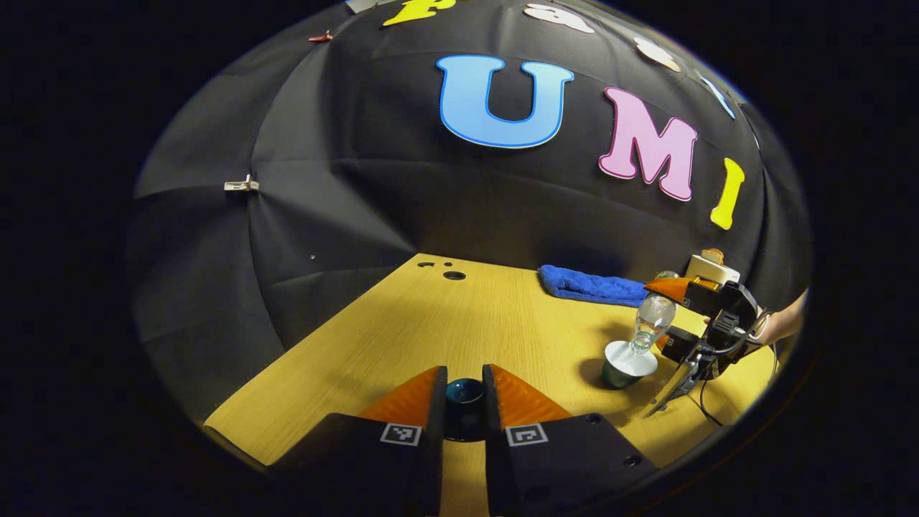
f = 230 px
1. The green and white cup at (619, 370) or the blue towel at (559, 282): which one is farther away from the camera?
the blue towel
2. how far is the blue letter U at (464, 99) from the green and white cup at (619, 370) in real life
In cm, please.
approx. 65.1 cm
